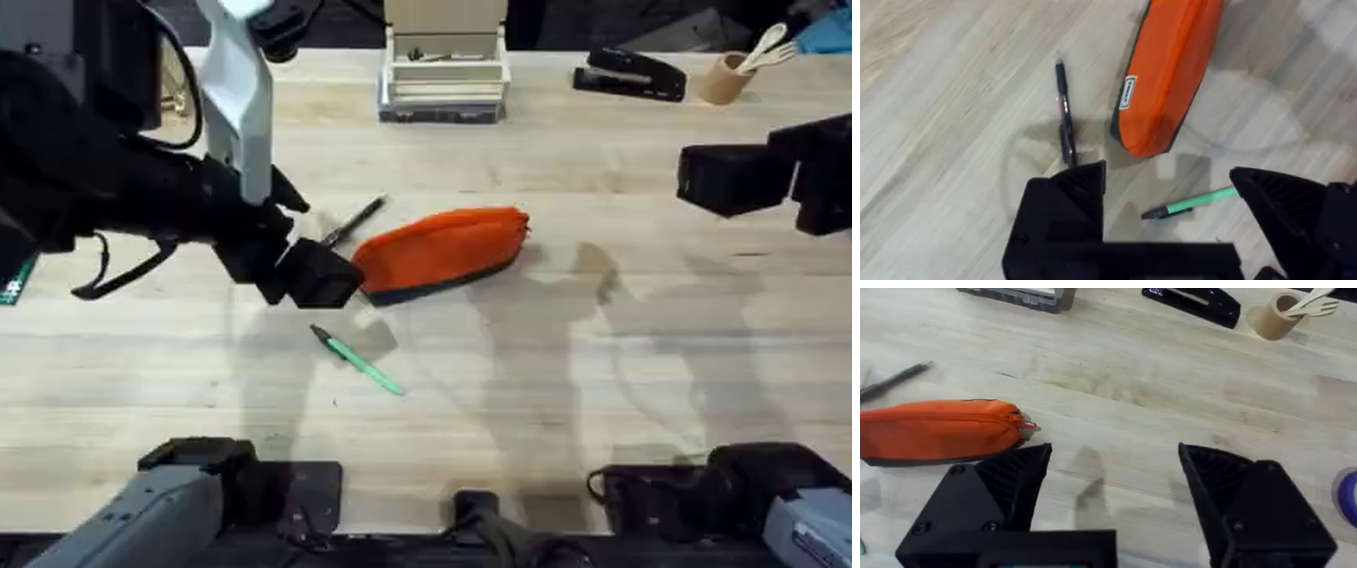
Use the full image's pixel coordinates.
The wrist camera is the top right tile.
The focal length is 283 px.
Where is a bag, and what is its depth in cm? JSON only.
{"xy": [1172, 70], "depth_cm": 25.3}
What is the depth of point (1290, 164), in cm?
36.2
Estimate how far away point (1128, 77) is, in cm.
30.1
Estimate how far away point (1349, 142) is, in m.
0.365
